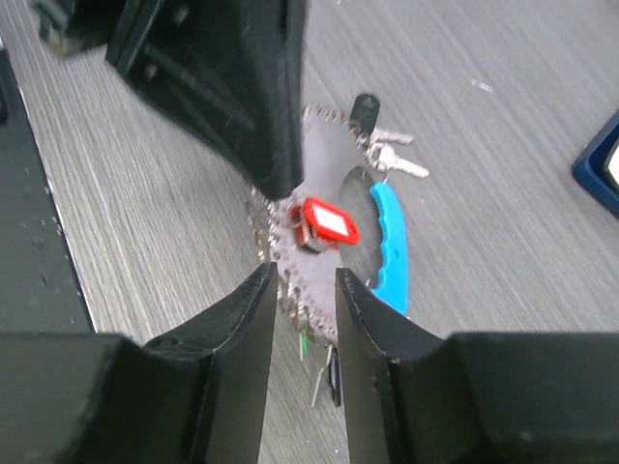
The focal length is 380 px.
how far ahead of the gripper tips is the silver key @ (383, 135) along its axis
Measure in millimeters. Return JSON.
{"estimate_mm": 183}
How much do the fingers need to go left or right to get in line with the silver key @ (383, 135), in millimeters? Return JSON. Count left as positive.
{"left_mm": -62}
